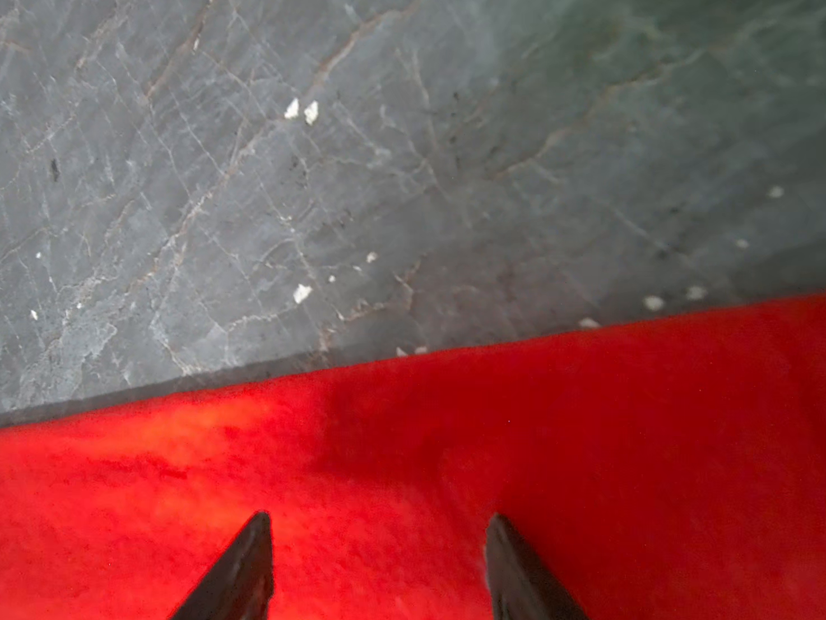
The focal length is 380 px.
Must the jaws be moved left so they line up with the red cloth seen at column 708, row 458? no
